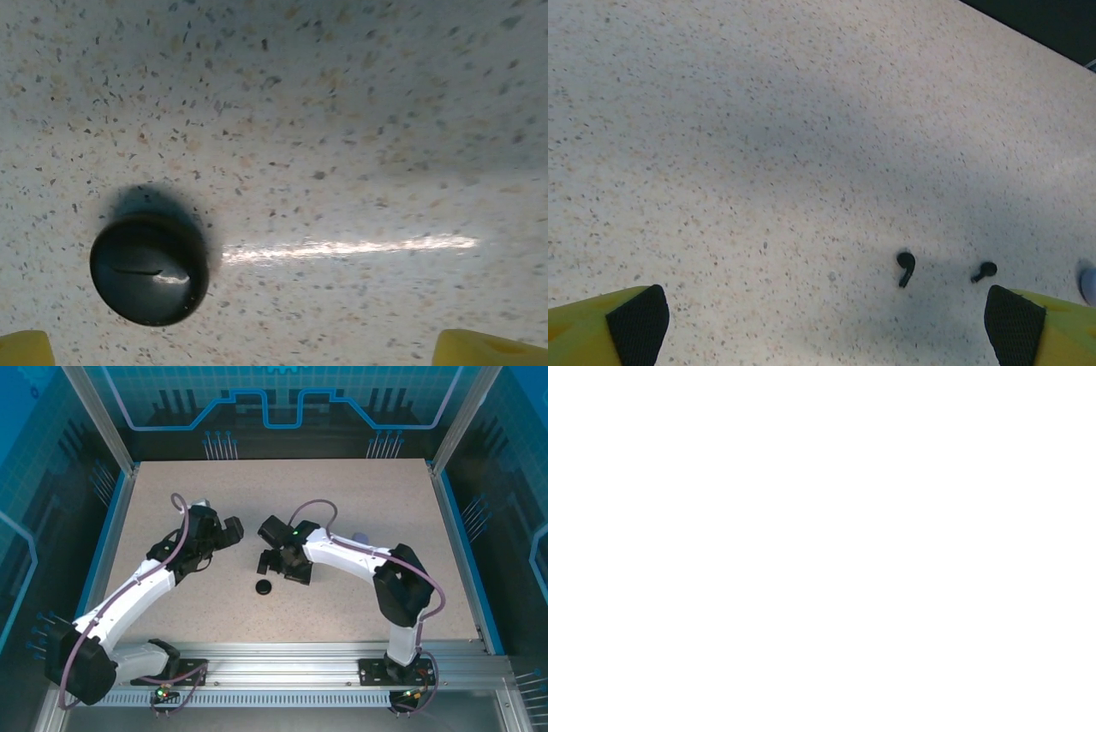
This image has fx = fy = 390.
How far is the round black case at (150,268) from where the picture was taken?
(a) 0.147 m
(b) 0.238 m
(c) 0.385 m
a
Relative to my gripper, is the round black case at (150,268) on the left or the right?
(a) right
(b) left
b
